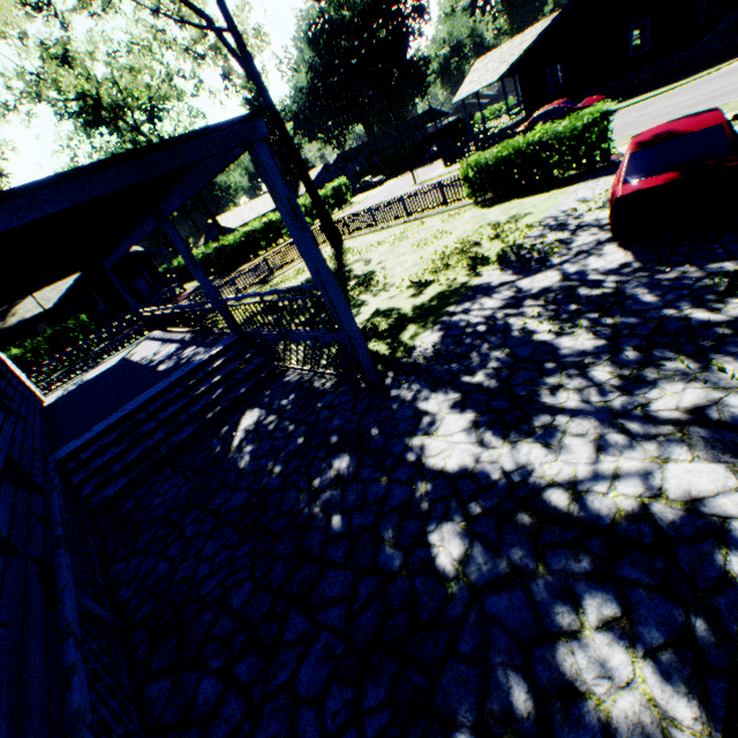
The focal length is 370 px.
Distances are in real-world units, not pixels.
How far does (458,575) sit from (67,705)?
3.13 m

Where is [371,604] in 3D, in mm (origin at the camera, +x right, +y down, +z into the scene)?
(27, 2230, 3490)

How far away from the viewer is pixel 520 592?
3062 mm

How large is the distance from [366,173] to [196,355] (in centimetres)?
6115

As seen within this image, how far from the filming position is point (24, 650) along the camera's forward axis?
9.15 ft

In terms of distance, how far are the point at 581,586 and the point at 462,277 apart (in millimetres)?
7832

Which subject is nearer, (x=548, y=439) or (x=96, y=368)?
(x=548, y=439)

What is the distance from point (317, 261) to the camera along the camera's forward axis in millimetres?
5738

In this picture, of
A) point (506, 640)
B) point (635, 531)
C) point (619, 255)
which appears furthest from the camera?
point (619, 255)

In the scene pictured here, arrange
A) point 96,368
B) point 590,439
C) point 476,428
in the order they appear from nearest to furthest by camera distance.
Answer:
point 590,439, point 476,428, point 96,368

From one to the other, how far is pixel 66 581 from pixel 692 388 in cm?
702

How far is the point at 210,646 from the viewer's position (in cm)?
383

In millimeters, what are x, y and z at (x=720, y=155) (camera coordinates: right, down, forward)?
(5579, -3399, 5863)

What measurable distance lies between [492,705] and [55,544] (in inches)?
206

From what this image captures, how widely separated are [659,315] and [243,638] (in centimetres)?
655

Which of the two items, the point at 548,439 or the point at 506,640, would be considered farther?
the point at 548,439

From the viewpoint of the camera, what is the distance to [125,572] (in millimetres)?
5375

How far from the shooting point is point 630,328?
5223 millimetres

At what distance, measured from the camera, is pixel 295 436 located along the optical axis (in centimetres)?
652

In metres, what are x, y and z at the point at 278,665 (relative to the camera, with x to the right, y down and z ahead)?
(-0.83, 2.72, 3.38)

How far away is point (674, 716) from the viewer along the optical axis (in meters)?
2.19

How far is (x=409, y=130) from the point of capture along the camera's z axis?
6750cm

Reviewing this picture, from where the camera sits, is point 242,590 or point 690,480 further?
point 242,590
